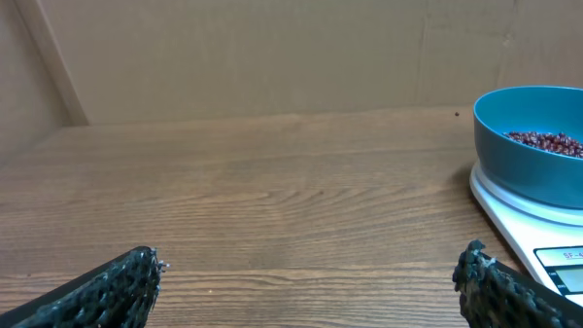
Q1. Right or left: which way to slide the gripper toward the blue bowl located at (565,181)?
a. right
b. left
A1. a

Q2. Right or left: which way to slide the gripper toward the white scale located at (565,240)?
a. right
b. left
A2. a

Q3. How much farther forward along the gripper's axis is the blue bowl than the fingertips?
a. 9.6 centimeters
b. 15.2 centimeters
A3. b

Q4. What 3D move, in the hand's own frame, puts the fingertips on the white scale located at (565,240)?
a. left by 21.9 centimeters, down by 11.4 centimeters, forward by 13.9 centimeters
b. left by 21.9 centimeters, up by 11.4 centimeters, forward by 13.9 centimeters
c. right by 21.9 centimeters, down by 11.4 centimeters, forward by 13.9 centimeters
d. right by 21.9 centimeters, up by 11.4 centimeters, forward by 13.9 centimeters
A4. c

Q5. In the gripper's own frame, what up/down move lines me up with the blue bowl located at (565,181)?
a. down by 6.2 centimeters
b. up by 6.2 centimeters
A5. a

